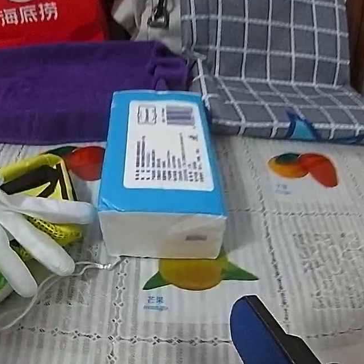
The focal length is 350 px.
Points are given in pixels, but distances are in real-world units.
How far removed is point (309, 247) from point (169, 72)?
258mm

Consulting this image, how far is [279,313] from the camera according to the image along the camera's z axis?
9.35 inches

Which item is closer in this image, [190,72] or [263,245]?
[263,245]

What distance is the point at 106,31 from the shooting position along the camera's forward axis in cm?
50.3

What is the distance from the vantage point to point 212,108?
37.5 cm

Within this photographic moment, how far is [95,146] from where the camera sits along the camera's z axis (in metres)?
0.358

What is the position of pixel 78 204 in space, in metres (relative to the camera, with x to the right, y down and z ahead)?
(-0.072, 0.016, 0.234)

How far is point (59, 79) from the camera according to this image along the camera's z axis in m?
0.460

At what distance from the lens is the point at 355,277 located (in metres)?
0.265

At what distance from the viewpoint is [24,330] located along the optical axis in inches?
8.12

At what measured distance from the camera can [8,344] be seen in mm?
197

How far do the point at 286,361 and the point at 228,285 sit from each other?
0.177 meters

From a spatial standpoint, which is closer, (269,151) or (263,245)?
(263,245)

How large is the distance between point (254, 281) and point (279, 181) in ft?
0.398

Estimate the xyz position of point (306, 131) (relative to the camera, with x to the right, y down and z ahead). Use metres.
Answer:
(0.147, -0.058, 0.385)

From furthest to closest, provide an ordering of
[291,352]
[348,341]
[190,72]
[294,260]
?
1. [190,72]
2. [294,260]
3. [348,341]
4. [291,352]

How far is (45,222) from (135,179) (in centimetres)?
7.5
